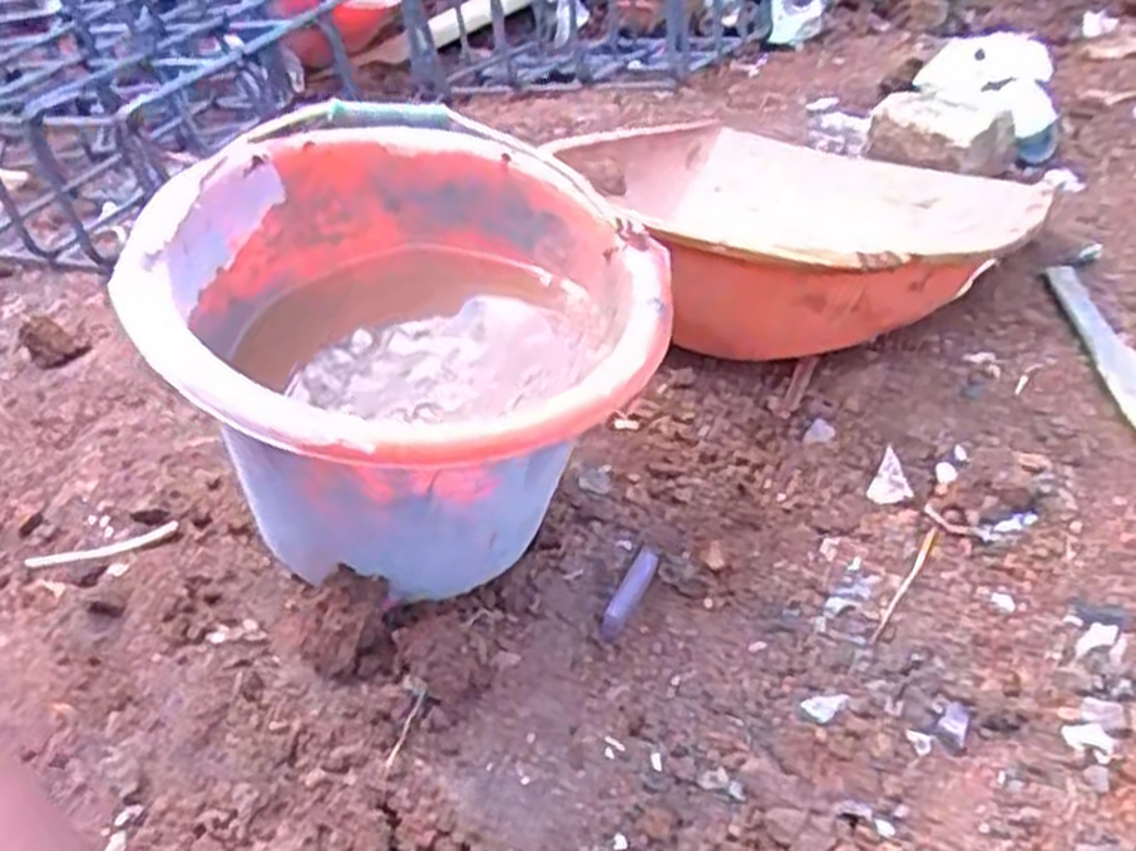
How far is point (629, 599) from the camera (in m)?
0.621
